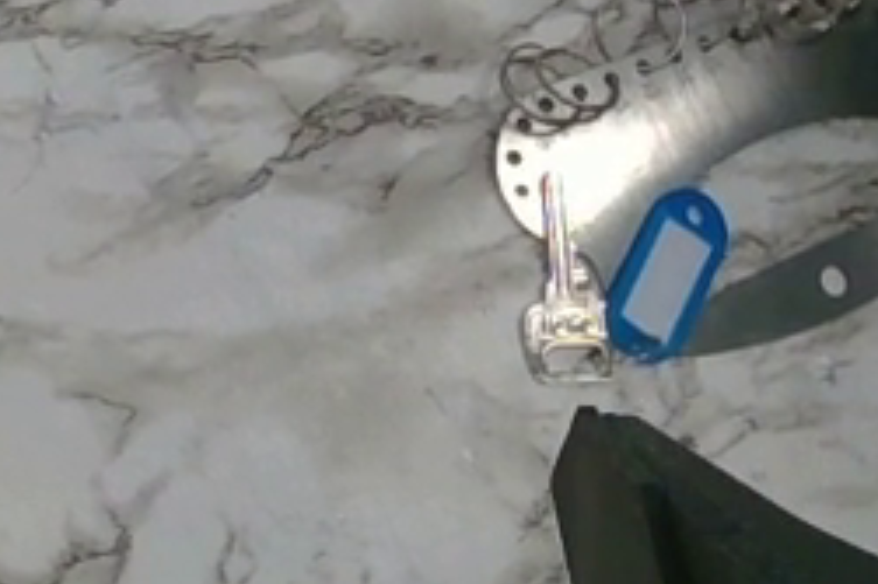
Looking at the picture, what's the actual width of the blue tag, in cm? roughly 2.3 cm
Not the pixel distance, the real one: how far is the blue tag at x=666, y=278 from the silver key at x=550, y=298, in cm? roughly 3.1 cm
